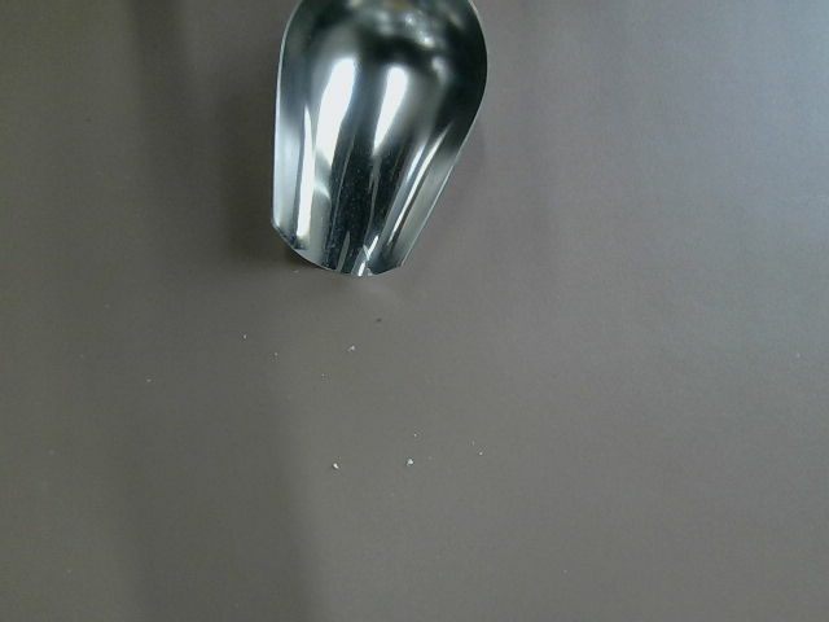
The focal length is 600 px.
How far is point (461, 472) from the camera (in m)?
0.321
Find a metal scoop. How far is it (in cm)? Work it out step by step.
Pixel: (384, 77)
Endpoints: (276, 134), (464, 139)
Size in the image = √((464 - 276)² + (139 - 134)²) = 188 px
Actual size ≈ 9.0 cm
Depth = focal length · actual size / size in the image = 600 · 9.0 / 188 = 28.7 cm
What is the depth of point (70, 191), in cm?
30.8
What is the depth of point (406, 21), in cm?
28.7
